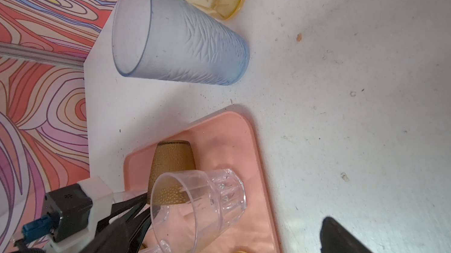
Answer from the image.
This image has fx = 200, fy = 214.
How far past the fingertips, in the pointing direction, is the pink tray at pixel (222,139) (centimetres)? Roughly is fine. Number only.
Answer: 18
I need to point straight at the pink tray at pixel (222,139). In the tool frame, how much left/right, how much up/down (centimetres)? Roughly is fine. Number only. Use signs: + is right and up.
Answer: [1, -7]
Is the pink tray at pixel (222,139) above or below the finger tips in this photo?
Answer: above
